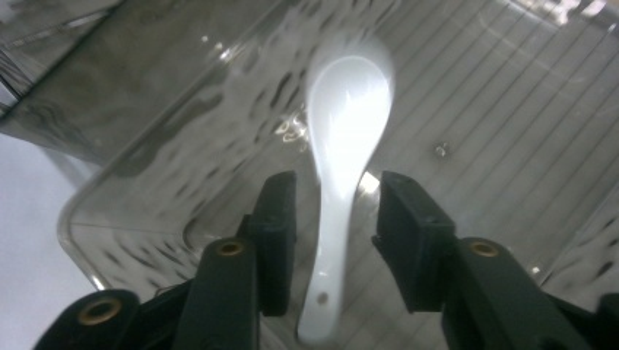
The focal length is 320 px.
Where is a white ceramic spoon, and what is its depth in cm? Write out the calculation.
Location: (349, 88)
Edges: (341, 306), (351, 47)
Span in pixels = √((351 − 341)² + (306 − 47)²) = 259 px
Real span ≈ 14.0 cm
Distance from the camera = focal length × real span / span in pixels = 320 × 14.0 / 259 = 17.3 cm
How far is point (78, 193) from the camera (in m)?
0.100
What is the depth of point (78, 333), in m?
0.052
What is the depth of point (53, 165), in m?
0.188
